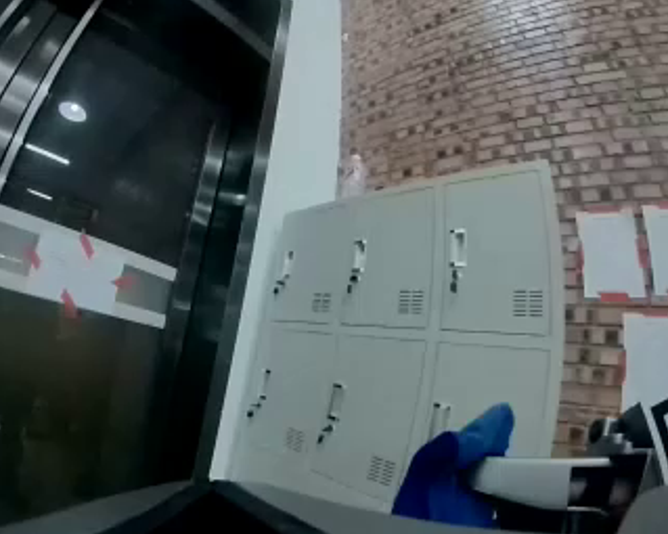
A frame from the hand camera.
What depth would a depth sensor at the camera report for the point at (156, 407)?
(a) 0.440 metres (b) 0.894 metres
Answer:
(b)
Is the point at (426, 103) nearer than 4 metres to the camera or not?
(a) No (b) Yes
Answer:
(b)
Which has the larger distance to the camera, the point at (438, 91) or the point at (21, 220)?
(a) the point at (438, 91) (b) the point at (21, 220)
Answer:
(a)
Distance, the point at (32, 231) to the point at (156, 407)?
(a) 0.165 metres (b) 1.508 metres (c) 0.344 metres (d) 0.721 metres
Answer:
(d)
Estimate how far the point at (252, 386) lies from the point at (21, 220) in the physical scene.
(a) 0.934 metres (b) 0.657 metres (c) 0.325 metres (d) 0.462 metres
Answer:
(a)
